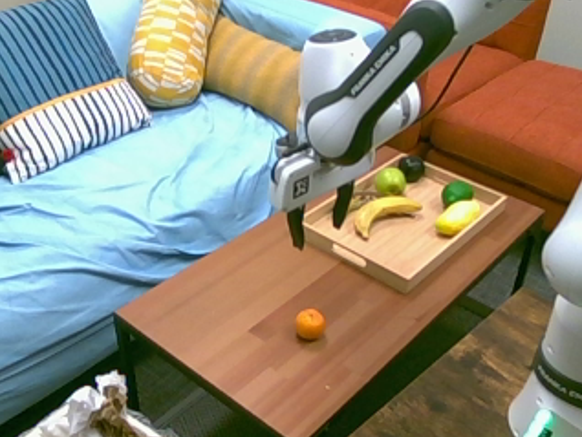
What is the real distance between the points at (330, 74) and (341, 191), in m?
0.242
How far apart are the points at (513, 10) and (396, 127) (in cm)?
22.5
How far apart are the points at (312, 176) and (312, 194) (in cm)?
3.1
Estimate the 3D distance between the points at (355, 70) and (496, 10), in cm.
17.0
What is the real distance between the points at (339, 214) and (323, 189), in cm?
9.9
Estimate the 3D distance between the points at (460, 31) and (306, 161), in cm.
33.1
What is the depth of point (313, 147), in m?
0.937
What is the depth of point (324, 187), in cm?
112.1
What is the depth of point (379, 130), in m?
0.930
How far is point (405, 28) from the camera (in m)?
0.807
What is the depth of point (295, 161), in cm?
106.0
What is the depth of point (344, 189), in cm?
117.0
